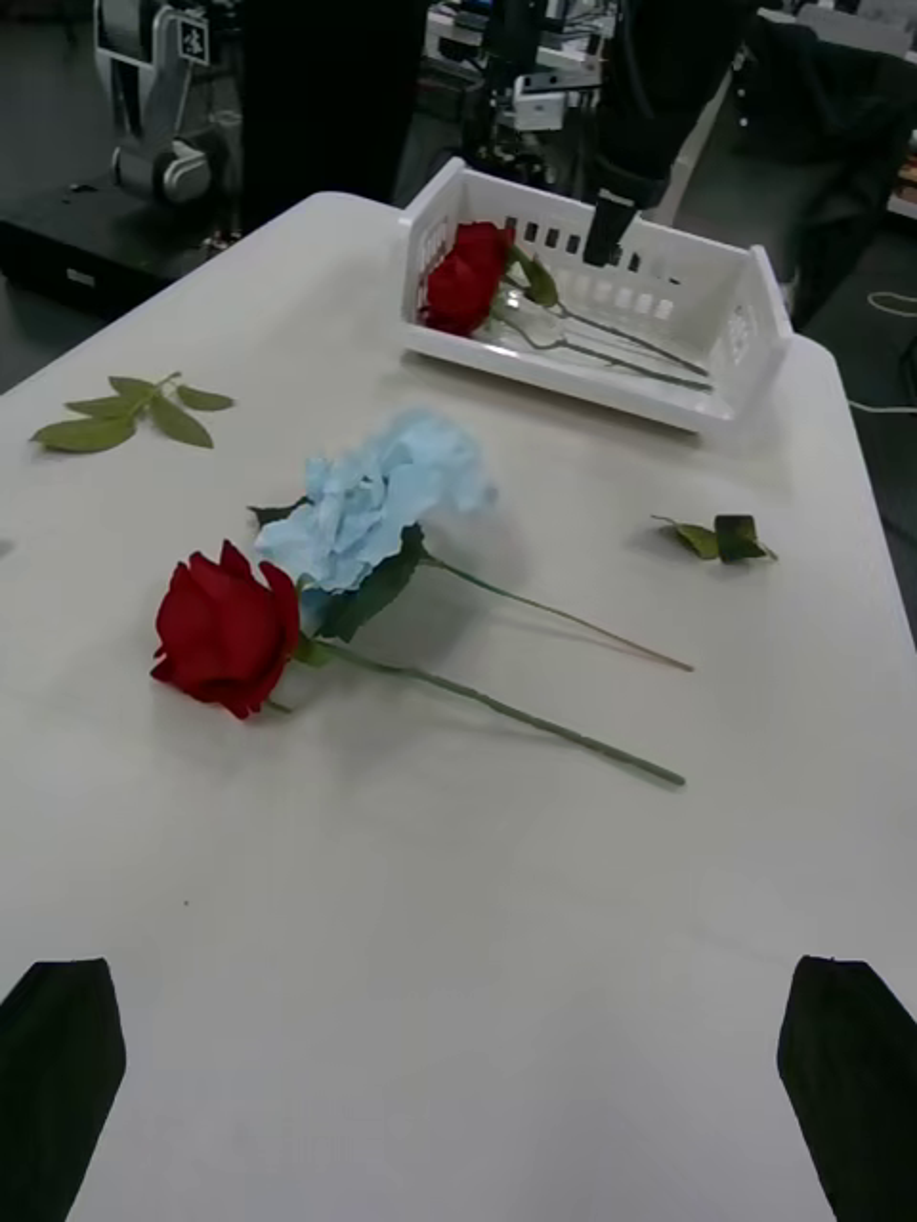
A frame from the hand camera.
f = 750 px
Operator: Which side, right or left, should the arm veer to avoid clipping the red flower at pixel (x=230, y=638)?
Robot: right
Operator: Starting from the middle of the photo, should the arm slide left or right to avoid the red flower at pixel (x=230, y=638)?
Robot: right
